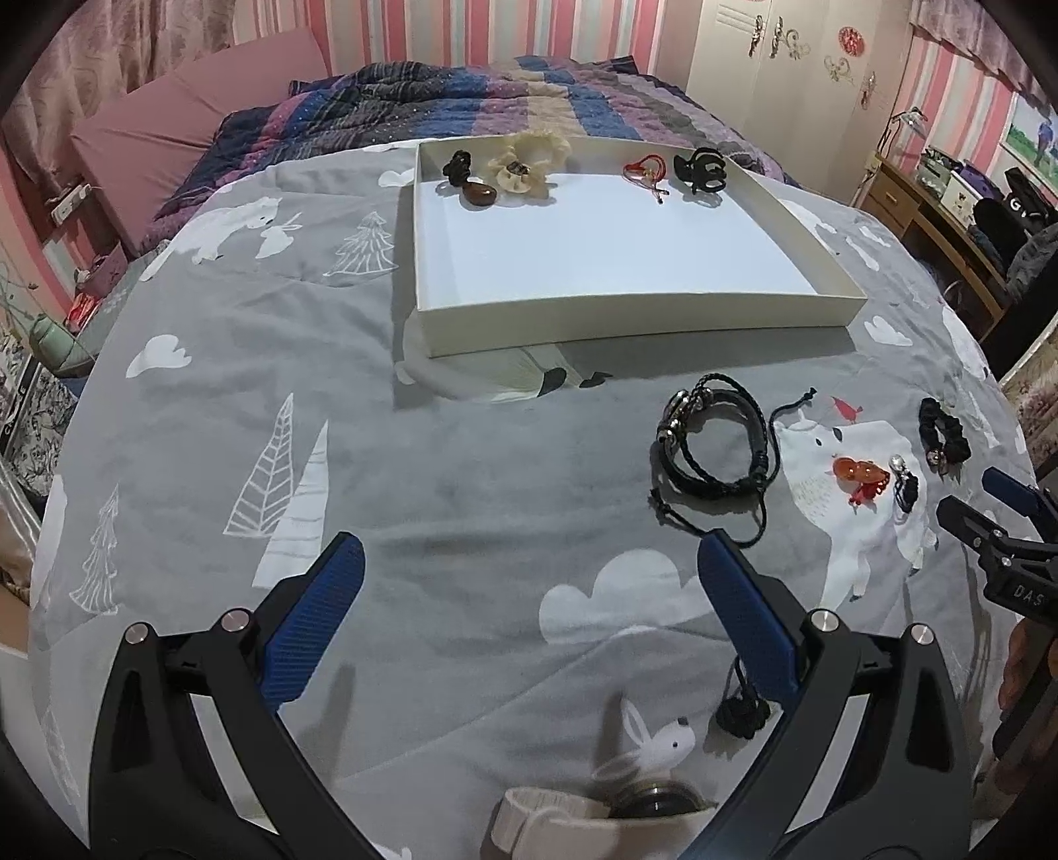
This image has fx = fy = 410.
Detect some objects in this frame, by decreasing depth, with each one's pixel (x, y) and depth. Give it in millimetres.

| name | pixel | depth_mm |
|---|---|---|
| striped quilt | [377, 103] | 1127 |
| black hair claw clip | [705, 171] | 320 |
| beige flower hair tie | [527, 159] | 300 |
| black braided bracelet | [675, 458] | 184 |
| orange bead charm | [873, 480] | 171 |

